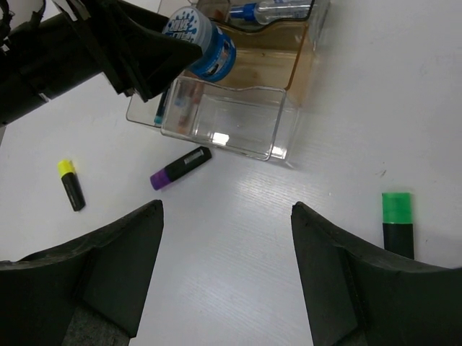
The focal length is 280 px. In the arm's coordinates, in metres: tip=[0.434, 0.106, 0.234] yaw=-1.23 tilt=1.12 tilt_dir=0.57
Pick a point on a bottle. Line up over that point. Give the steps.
Bottle: at (263, 12)
Spot straight below the gripper: (311, 219)
Error right in the image ≈ -0.041 m
Error up in the image ≈ 0.271 m
Image right, in the arm's axes = (cos(yaw), sin(yaw)) = (cos(-1.23), sin(-1.23)) = (0.334, -0.942)
Image up, in the arm's axes = (-sin(yaw), cos(yaw)) = (0.942, 0.334)
Move = error right × image right + error up × image up = -0.041 × (0.334, -0.942) + 0.271 × (0.942, 0.334) = (0.242, 0.129) m
Target = tip + move = (0.434, 0.106) + (0.242, 0.129) = (0.676, 0.235) m
Length of the move = √(0.242² + 0.129²) = 0.274 m
Lined up already (within 0.02 m)? 0.274 ≥ 0.02, so no
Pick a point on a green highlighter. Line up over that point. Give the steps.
Green highlighter: at (398, 227)
Spot straight below the gripper: (311, 219)
Error right in the image ≈ 0.091 m
Error up in the image ≈ -0.011 m
Image right, in the arm's axes = (cos(yaw), sin(yaw)) = (cos(-1.23), sin(-1.23)) = (0.334, -0.942)
Image up, in the arm's axes = (-sin(yaw), cos(yaw)) = (0.942, 0.334)
Move = error right × image right + error up × image up = 0.091 × (0.334, -0.942) + (-0.011) × (0.942, 0.334) = (0.020, -0.089) m
Target = tip + move = (0.434, 0.106) + (0.020, -0.089) = (0.454, 0.017) m
Length of the move = √(0.020² + (-0.089)²) = 0.091 m
Lined up already (within 0.02 m)? 0.091 ≥ 0.02, so no
